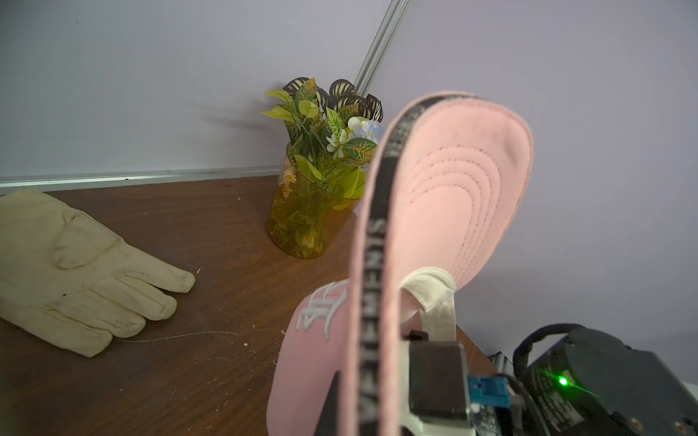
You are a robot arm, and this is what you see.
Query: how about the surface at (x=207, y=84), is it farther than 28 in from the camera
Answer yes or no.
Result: no
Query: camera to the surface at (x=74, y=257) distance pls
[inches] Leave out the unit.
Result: 12
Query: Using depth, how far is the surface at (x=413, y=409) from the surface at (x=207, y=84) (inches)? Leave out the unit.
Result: 20
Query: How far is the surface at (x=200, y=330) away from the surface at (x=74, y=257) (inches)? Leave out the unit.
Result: 7
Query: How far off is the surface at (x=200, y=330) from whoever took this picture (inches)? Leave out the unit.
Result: 13
